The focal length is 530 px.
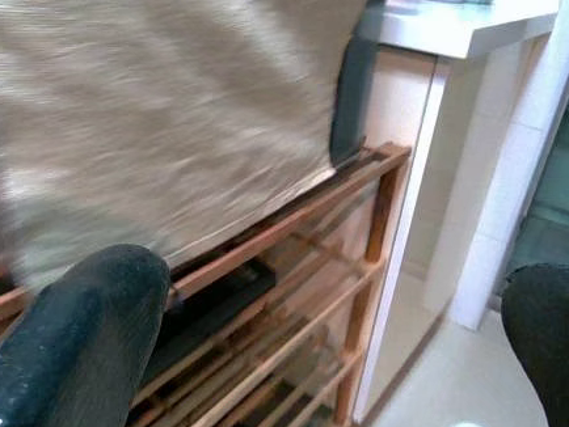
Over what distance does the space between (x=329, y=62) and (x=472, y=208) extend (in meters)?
0.699

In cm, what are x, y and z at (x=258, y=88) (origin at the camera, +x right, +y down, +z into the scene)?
(-2.0, -9.7, 41.4)

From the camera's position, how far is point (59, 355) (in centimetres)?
6.2

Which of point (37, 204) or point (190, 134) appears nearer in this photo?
point (37, 204)

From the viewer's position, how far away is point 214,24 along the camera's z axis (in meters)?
0.350

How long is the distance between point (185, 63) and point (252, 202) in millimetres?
146

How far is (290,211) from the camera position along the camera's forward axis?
1.799 feet

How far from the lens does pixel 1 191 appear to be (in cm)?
27.6

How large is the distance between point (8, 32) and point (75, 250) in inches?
4.98

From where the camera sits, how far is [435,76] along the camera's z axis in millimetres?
669

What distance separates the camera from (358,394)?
3.041 ft

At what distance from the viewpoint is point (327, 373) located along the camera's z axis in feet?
2.768

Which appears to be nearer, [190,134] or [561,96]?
[190,134]

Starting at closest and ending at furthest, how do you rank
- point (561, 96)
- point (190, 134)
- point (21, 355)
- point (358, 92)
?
point (21, 355) → point (190, 134) → point (358, 92) → point (561, 96)

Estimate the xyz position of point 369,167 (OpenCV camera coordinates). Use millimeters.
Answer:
(108, -59, 682)

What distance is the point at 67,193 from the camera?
0.993 feet

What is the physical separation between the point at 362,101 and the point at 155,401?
0.391m

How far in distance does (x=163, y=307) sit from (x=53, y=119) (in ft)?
0.704

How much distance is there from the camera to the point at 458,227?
3.422 feet

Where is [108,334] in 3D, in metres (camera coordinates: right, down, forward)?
(-0.024, 0.017, 0.073)

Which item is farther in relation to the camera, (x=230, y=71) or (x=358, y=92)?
(x=358, y=92)

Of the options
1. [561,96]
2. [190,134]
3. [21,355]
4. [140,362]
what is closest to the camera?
[21,355]

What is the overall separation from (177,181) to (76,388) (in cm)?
31.3
